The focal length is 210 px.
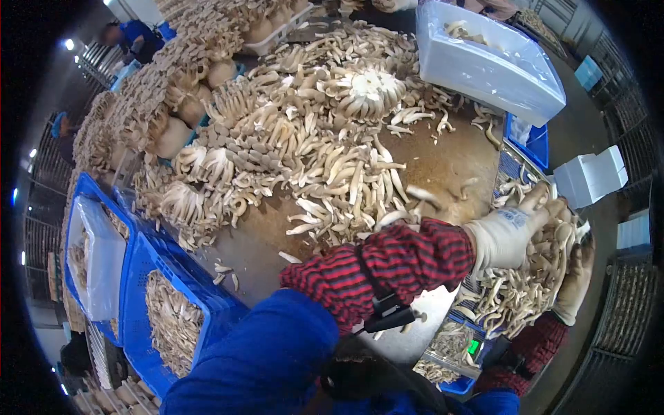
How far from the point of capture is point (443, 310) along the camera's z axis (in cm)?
42.2

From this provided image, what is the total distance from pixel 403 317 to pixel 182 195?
609mm

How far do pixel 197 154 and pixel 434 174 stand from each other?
61.6 centimetres

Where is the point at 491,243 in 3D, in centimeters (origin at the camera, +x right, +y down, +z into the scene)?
(16.6, 2.8, 19.1)

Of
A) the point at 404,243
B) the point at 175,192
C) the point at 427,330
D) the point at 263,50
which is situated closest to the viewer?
the point at 404,243

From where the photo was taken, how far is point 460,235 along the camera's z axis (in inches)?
8.09

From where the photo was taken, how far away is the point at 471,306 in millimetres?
518

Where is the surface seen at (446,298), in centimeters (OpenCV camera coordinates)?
(24.7, 19.0, 42.8)

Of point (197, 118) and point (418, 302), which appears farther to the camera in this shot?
point (197, 118)

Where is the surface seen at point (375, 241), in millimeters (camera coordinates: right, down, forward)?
(43, 30, 262)

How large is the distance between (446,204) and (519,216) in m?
0.281

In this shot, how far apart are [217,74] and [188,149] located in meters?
0.285

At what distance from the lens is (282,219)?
51.4cm

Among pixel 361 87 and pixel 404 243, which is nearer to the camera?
pixel 404 243

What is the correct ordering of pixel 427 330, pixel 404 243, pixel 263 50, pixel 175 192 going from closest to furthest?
pixel 404 243 < pixel 427 330 < pixel 175 192 < pixel 263 50

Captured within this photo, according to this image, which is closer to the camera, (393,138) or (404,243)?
(404,243)

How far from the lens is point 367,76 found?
1.395ft

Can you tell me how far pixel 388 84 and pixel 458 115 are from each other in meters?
0.271

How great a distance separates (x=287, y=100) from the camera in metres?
0.445

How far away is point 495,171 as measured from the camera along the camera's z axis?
47.7cm

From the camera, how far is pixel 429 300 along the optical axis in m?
0.436

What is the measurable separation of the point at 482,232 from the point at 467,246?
0.028 metres

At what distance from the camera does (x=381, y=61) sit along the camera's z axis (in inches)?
20.70
